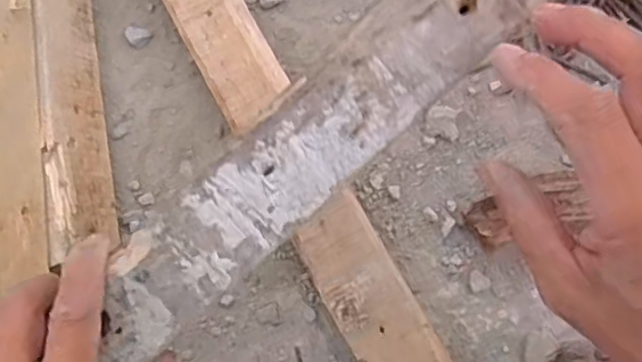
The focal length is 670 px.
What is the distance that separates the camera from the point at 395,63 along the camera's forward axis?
0.307 metres

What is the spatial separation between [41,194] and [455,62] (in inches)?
11.88

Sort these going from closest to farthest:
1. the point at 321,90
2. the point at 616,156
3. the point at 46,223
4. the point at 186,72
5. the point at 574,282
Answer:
1. the point at 616,156
2. the point at 574,282
3. the point at 321,90
4. the point at 46,223
5. the point at 186,72

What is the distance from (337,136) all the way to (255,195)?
0.161 ft

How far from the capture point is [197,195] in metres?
0.323

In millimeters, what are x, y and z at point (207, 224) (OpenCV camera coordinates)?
(-55, 21, 328)

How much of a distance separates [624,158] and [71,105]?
391mm

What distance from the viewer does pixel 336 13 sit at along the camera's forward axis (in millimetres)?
549

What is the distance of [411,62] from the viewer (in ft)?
1.008

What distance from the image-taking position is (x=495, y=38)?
304 mm

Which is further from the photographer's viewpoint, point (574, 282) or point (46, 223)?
point (46, 223)

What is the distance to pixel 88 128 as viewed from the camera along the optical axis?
49.8 cm

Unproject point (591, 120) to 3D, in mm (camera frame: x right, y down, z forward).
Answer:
(96, -22, 234)

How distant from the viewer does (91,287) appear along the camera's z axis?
0.323 meters

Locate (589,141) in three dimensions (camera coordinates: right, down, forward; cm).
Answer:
(9.5, -1.4, 23.4)

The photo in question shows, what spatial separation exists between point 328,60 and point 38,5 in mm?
287

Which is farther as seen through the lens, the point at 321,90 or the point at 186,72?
the point at 186,72

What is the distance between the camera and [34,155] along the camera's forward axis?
0.459 meters

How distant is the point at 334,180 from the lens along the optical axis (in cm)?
32.2

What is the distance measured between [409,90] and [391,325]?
0.201 metres

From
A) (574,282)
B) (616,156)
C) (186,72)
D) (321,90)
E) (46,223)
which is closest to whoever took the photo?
(616,156)

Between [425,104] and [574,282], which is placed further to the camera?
[425,104]

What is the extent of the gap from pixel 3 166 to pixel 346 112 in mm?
252
